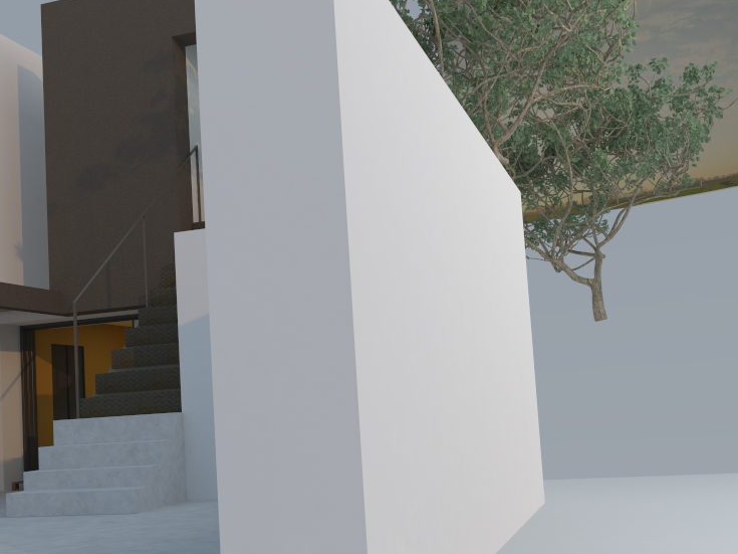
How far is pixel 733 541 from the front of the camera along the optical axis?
26.1ft

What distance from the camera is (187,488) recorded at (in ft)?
23.7

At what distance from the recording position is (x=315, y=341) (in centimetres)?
273

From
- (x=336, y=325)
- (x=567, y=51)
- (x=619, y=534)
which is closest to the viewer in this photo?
(x=336, y=325)

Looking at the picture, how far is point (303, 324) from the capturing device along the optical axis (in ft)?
9.00

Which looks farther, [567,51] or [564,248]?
[564,248]

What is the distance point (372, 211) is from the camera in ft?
9.86

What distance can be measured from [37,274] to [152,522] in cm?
678

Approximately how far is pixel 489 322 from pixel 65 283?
6.84 metres

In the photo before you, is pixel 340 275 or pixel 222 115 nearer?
pixel 340 275

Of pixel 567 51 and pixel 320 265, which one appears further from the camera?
pixel 567 51

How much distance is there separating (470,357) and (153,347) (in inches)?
183

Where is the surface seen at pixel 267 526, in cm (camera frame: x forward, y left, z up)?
(270, 31, -77)

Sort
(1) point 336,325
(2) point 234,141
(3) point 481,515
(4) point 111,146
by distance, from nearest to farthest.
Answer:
1. (1) point 336,325
2. (2) point 234,141
3. (3) point 481,515
4. (4) point 111,146

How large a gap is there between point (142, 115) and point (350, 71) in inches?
310

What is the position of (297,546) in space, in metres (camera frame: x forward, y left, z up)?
(2.66, 0.22, -0.82)

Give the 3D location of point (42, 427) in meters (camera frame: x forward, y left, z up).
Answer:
(11.48, 4.25, -1.96)

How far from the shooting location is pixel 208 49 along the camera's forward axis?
9.73 ft

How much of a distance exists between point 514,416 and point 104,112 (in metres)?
6.93

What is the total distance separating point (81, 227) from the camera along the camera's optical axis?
34.1 feet

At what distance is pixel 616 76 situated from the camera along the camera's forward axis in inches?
394

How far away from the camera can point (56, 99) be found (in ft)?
35.1

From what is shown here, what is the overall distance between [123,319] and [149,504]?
4629 millimetres
